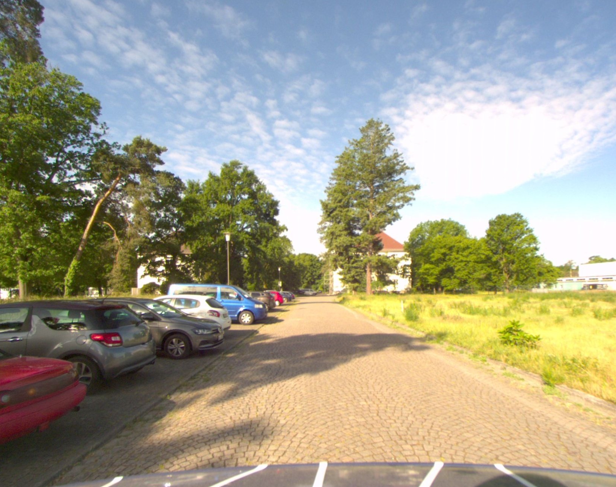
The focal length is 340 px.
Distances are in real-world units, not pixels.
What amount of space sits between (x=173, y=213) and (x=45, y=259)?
18.4 metres

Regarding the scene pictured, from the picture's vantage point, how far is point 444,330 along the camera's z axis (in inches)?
431

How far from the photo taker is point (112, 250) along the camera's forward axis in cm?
4059

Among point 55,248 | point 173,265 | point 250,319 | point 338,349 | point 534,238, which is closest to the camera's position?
point 338,349

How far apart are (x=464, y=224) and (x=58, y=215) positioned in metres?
73.2

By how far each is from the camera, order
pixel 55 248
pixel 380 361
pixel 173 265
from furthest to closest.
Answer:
pixel 173 265 → pixel 55 248 → pixel 380 361

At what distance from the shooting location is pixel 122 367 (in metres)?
5.43

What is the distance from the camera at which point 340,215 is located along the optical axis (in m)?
57.0

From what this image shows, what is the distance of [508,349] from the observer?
7059mm

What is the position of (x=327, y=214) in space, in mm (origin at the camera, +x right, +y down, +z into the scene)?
(3521, -4761, 59146)

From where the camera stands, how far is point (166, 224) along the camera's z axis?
53.2 meters

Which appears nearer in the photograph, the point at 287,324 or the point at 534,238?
the point at 287,324

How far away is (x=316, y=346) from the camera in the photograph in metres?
9.64

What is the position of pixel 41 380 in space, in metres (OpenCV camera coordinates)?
(-2.84, 1.46, 3.63)

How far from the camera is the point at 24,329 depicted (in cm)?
529

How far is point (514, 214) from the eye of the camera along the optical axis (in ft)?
151

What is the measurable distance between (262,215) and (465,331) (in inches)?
2579

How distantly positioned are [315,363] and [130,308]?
4.65 metres

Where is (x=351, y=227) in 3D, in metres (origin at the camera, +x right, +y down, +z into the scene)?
(7.44, -2.51, 57.36)

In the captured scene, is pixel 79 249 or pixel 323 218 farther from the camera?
pixel 323 218

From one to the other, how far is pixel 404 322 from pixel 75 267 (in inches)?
1471

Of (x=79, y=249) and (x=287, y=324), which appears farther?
(x=79, y=249)

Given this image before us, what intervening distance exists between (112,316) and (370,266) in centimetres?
5280
